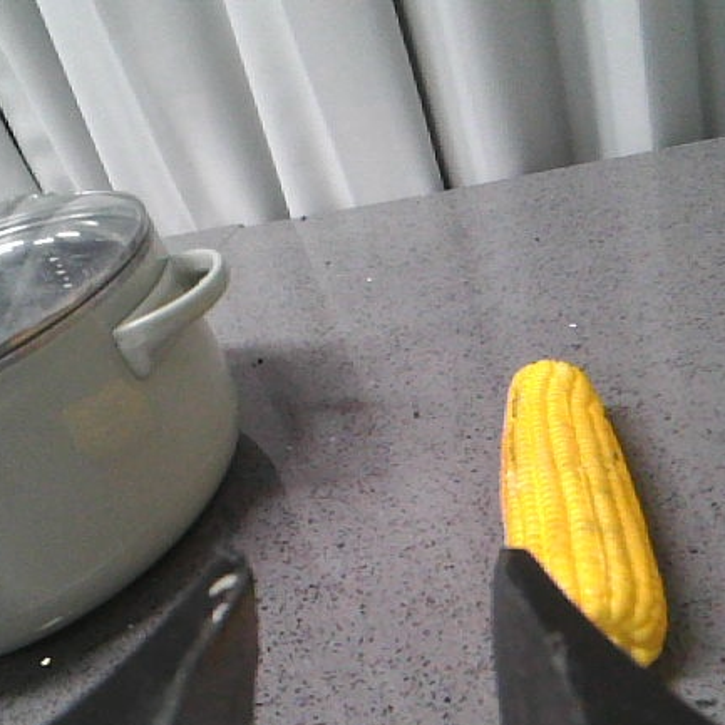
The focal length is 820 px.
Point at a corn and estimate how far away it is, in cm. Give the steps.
Location: (570, 503)
Endpoints: (505, 542), (637, 498)
Size in pixels = √((637 − 505)² + (542 − 498)²) = 139 px
Physical size ≈ 5.1 cm
Distance = focal length × physical size ÷ size in pixels = 820 × 5.1 ÷ 139 = 30.1 cm
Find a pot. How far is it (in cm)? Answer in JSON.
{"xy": [34, 401], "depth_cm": 32.3}
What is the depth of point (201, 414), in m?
0.397
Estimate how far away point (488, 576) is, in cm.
33.6
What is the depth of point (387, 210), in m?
0.715
